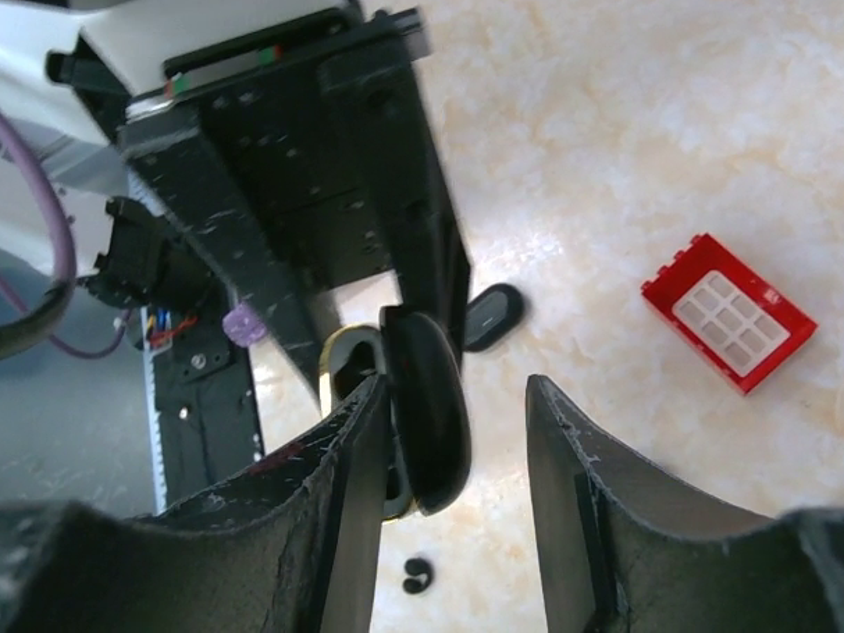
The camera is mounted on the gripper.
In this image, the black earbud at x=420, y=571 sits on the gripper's left.
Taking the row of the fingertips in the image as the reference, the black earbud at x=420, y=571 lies below it.
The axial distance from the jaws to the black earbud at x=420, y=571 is 6.3 cm.
